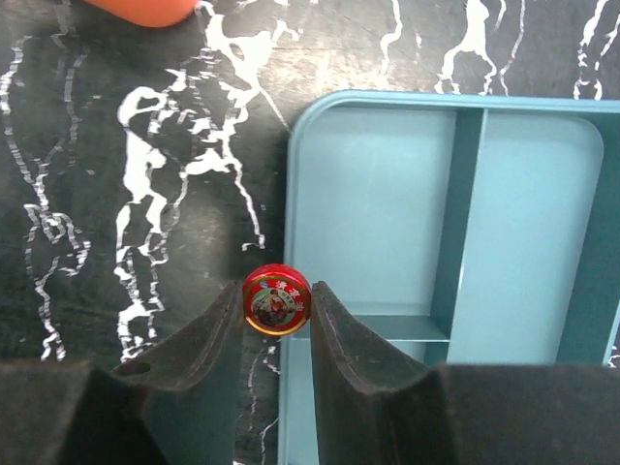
Let me know whether the teal divided tray at 375,194 is farther from the camera than 42 centimetres.
Answer: No
Estimate the camera's range to pixel 180,36. Roughly is fine. Tell me briefly.
Answer: I'd estimate 18 centimetres.
Calculate the distance from the teal divided tray at 375,194 to the small round red tin at 277,297. Roughly is fine. Tell me briefly.
Answer: It's about 8 centimetres.
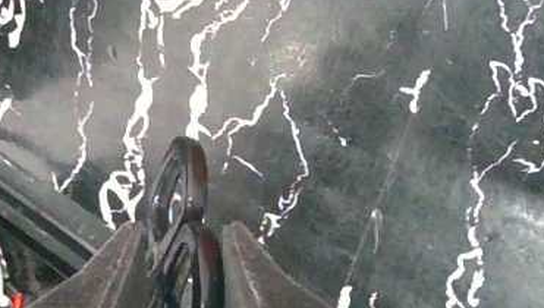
Let me know whether pixel 12,115 is farther from the camera than 20 centimetres.
Answer: Yes
Estimate the camera's range to pixel 499,94. Roughly is fine. Tell me briefly.
Answer: I'd estimate 23 centimetres.
Calculate the distance from pixel 499,94 to pixel 12,115. Roughly is fine. Tell me briefly.
Answer: It's about 28 centimetres.
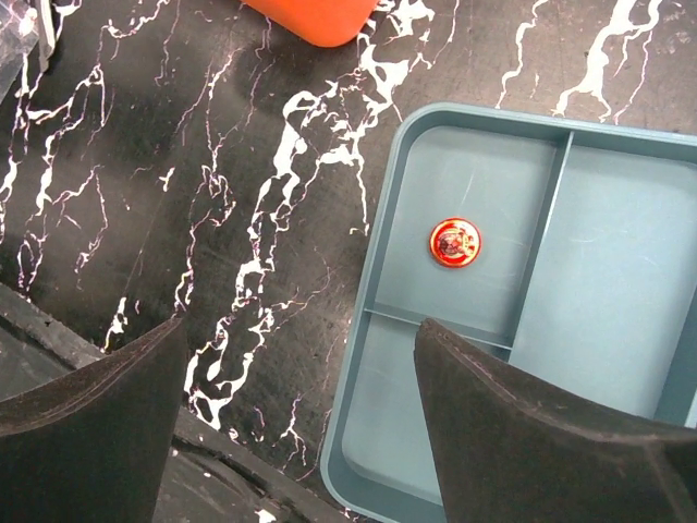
Let me know whether the teal divided tray at 627,271 is farther from the camera than 10 centimetres.
Answer: Yes
Estimate the camera's range to pixel 677,405. Roughly is fine. Tell me briefly.
Answer: I'd estimate 22 centimetres.
Calculate the distance from pixel 393,279 to the teal divided tray at 627,271. Roughly is fine. Tell me briefly.
Answer: It's about 11 centimetres.
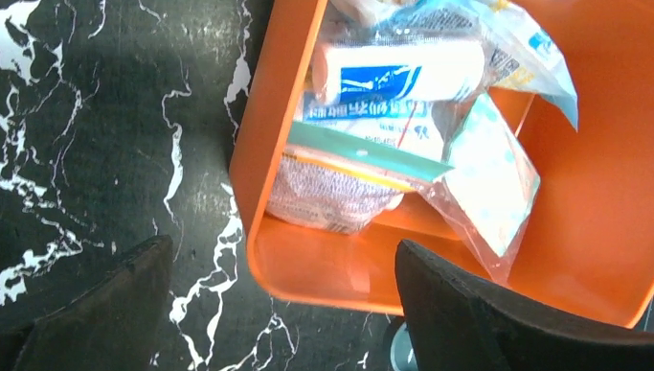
Let me know whether the packets at 398,79 is farther from the camera than 31 centimetres.
Answer: No
Estimate the camera's range to pixel 603,26. Roughly is fine. Tell me briefly.
Answer: I'd estimate 23 centimetres.
Calculate the distance from the packets at 398,79 to pixel 308,345. Roughly is fine. Tell me briefly.
Answer: It's about 22 centimetres.
